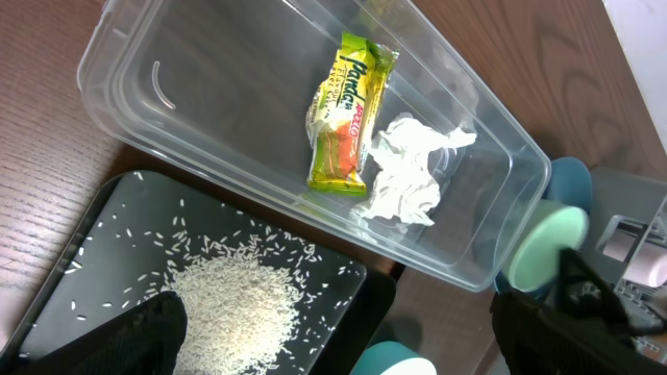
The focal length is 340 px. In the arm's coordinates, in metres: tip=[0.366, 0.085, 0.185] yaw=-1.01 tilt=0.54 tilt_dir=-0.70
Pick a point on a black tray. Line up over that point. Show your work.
Black tray: pixel (136, 204)
Where the gripper would land: (211, 168)
Error right in the picture ~ -0.052 m
Error up in the picture ~ -0.022 m
Picture right, in the arm's axes = (cos(yaw), sin(yaw)) = (cos(-1.01), sin(-1.01)) = (0.532, -0.847)
Picture up, in the arm's axes = (-sin(yaw), cos(yaw)) = (0.847, 0.532)
Move = error right * picture right + error up * picture up = -0.052 * (0.532, -0.847) + (-0.022) * (0.847, 0.532) = (-0.046, 0.032) m
New position = tip + move = (0.366, 0.085) + (-0.046, 0.032) = (0.320, 0.117) m
Distance to move = sqrt((-0.046)**2 + 0.032**2) = 0.056 m
Lined up to begin with (within 0.02 m)? 0.056 >= 0.02, so no
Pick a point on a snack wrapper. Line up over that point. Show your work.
Snack wrapper: pixel (344, 108)
Where the gripper would land: (211, 168)
Error right in the picture ~ 0.092 m
Error up in the picture ~ 0.043 m
Picture right, in the arm's axes = (cos(yaw), sin(yaw)) = (cos(-1.01), sin(-1.01)) = (0.532, -0.847)
Picture up, in the arm's axes = (-sin(yaw), cos(yaw)) = (0.847, 0.532)
Move = error right * picture right + error up * picture up = 0.092 * (0.532, -0.847) + 0.043 * (0.847, 0.532) = (0.085, -0.055) m
New position = tip + move = (0.366, 0.085) + (0.085, -0.055) = (0.451, 0.030) m
Distance to move = sqrt(0.085**2 + (-0.055)**2) = 0.101 m
Lined up to begin with (within 0.02 m)? 0.101 >= 0.02, so no
